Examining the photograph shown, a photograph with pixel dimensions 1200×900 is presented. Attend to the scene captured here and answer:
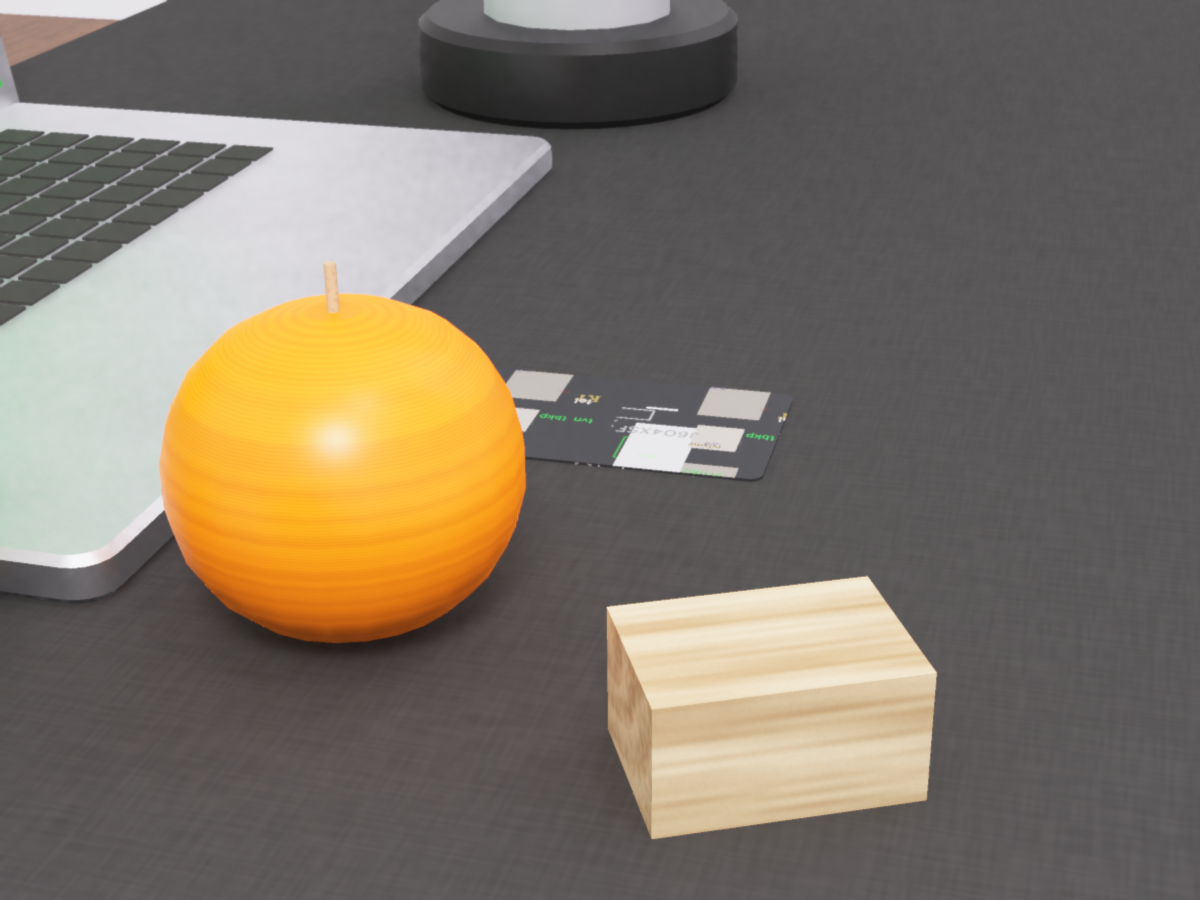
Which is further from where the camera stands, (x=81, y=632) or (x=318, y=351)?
(x=81, y=632)

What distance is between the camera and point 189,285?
21.77 inches

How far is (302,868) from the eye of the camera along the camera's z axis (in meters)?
0.32

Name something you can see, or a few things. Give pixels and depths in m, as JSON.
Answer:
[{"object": "block", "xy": [767, 705], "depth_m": 0.320}]

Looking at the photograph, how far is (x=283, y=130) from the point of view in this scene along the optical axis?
0.71 metres

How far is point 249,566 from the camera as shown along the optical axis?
0.36 m

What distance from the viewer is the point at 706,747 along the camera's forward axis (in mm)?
321

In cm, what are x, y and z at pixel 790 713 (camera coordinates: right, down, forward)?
(3.3, 4.6, 32.2)

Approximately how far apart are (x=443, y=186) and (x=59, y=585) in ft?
0.91

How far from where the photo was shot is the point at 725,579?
0.41 metres

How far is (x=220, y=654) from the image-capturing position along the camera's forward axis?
1.262ft

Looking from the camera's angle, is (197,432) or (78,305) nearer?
(197,432)

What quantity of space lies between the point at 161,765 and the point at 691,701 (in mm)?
104

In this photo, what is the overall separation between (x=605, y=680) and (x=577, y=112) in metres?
0.41

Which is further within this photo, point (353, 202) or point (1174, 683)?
point (353, 202)

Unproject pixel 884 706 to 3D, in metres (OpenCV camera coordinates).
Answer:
(0.050, 0.045, 0.326)

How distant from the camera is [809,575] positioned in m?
0.41

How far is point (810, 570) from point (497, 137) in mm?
328
